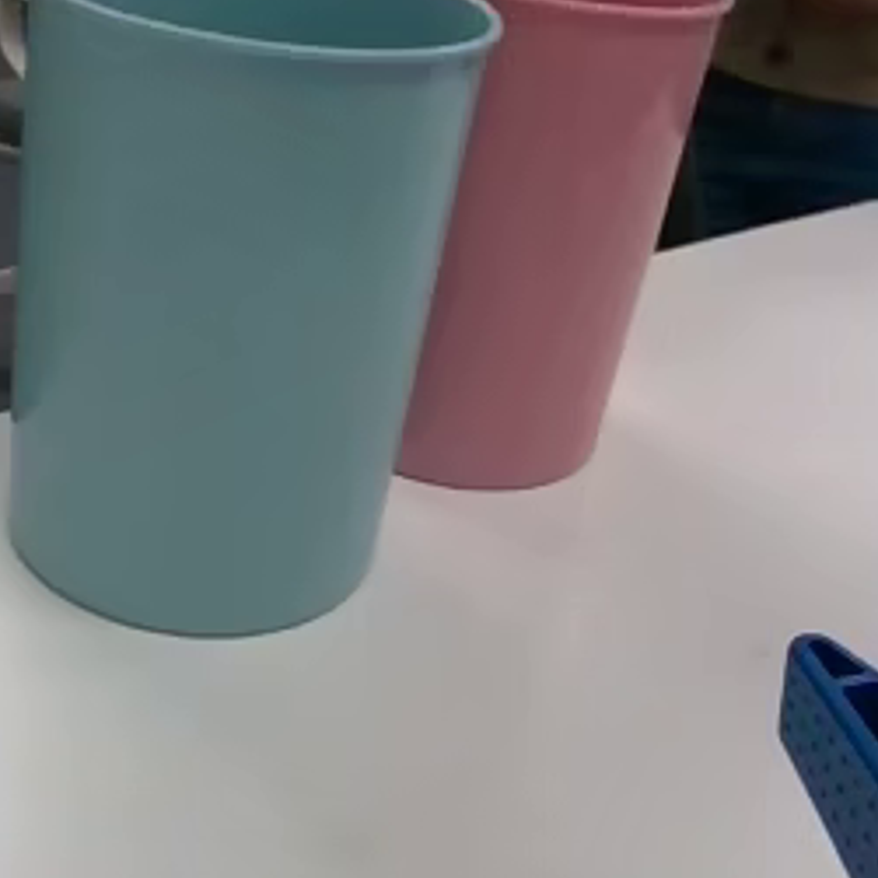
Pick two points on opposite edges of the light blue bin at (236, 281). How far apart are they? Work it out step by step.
True size ≈ 13.3 cm
Edge pixels: (19, 277), (431, 291)
Size in the image = √((431 − 19)² + (291 − 277)²) = 412 px
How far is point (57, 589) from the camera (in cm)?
47.2
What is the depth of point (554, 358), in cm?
56.0
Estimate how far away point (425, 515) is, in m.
0.56
